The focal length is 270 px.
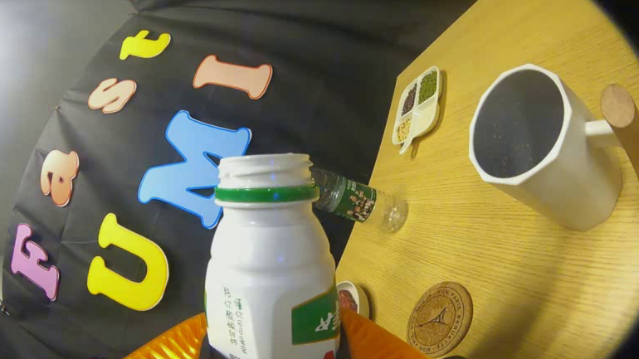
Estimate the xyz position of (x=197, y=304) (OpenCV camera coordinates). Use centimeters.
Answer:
(-36.8, 44.4, 69.7)

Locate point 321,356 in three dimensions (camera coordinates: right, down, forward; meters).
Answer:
(0.004, 0.077, 0.083)

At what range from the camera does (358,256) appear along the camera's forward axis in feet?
1.724

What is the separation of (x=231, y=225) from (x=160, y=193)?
2.759 ft

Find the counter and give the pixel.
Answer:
[540,307]

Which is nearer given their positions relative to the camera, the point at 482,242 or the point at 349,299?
the point at 482,242

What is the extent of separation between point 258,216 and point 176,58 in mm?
1157

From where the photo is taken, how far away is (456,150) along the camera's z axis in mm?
365

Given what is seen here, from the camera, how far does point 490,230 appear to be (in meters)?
0.241

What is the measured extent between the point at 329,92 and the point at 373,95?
16.6 cm

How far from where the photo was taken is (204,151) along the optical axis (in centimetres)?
83.2

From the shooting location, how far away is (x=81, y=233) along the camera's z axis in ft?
2.244

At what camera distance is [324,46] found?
0.930 m

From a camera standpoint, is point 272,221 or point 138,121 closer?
point 272,221

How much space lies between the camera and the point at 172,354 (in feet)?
0.230

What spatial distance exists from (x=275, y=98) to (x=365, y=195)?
0.652 metres

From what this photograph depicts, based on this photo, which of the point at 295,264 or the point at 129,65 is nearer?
the point at 295,264

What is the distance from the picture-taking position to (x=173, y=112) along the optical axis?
852mm
